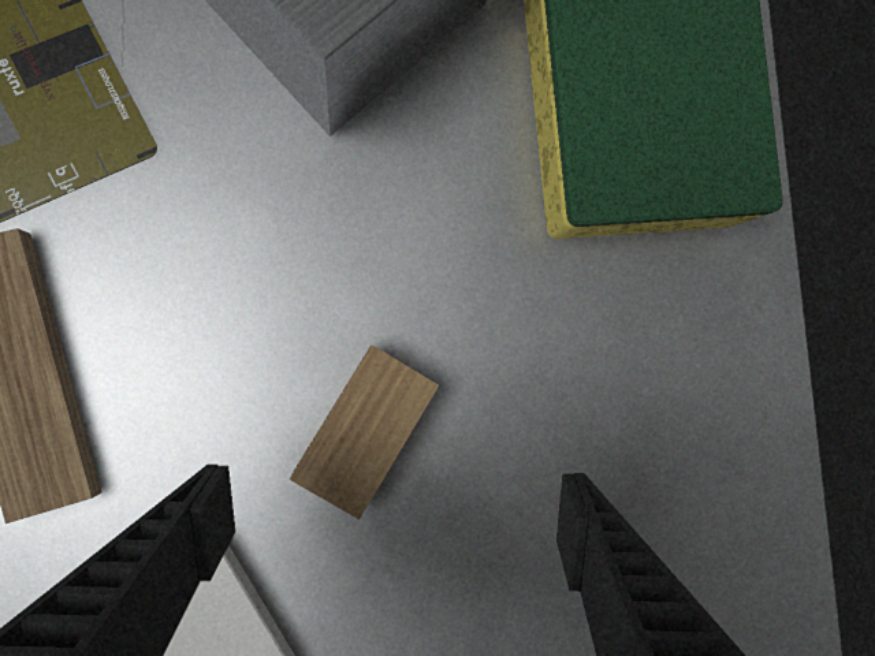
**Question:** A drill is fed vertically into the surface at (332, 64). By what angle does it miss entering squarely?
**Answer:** 90 degrees

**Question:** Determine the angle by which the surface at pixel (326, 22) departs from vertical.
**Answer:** 90 degrees

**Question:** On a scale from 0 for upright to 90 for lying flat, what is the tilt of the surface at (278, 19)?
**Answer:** 1 degree

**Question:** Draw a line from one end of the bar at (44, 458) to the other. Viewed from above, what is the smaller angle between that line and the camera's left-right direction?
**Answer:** 74 degrees

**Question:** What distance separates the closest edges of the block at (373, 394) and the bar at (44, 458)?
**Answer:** 0.055 m

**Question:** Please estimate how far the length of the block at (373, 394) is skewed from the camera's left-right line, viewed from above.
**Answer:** 59 degrees

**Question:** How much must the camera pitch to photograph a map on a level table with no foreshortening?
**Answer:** 9 degrees

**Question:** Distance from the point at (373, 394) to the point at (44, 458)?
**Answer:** 0.093 m

